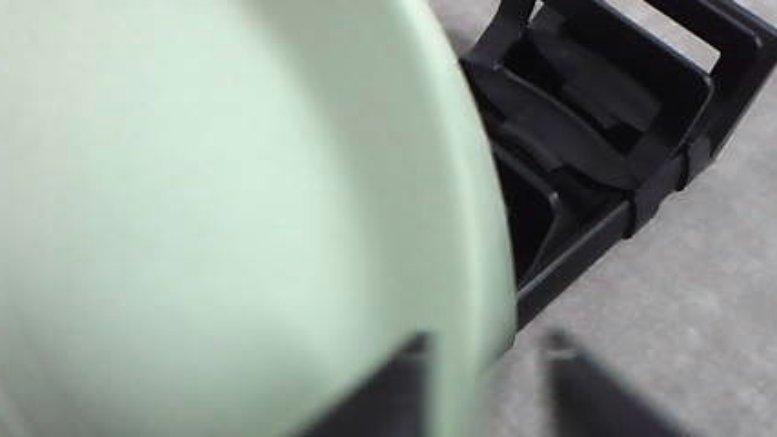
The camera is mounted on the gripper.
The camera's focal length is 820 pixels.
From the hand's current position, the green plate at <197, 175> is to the left.
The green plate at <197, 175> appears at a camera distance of 19cm.
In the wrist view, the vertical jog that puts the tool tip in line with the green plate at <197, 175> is 1cm up.
